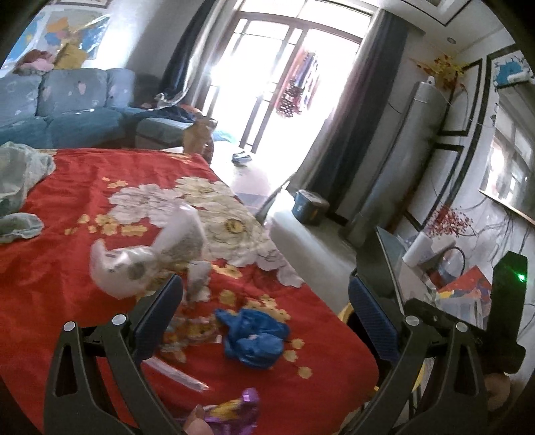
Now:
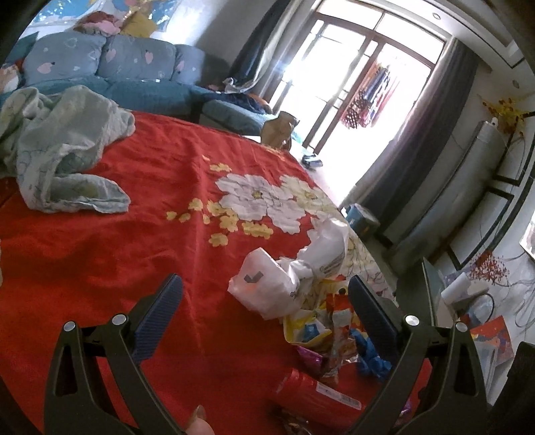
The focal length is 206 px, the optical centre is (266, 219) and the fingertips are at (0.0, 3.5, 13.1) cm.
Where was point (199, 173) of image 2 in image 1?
[93, 193]
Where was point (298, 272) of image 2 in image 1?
[135, 257]
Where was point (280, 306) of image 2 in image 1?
[117, 287]
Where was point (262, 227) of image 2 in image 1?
[138, 227]
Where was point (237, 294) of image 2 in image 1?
[95, 282]
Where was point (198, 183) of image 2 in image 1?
[90, 202]
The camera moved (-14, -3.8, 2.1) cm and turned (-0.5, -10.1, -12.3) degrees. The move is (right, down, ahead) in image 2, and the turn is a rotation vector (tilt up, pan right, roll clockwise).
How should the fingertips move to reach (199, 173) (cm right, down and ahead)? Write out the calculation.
In image 1: (93, 193)
Lens distortion: too large to triangulate
Estimated depth ~ 30.1 cm
Right of the camera ~ -10.4 cm
Down from the camera ~ -7.2 cm
Offset = (right, down, depth) - fingertips = (-10.4, -7.2, 30.1) - (0.0, 3.5, 13.1) = (-10.4, -10.7, 17.0) cm
Would the fingertips close on that exact spot? no
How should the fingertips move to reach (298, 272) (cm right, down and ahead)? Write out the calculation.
In image 1: (135, 257)
Lens distortion: too large to triangulate
Estimated depth ~ 18.7 cm
Right of the camera ~ 3.0 cm
Down from the camera ~ 5.0 cm
Offset = (right, down, depth) - fingertips = (3.0, 5.0, 18.7) - (0.0, 3.5, 13.1) = (3.0, 1.5, 5.6) cm
Would the fingertips close on that exact spot? no
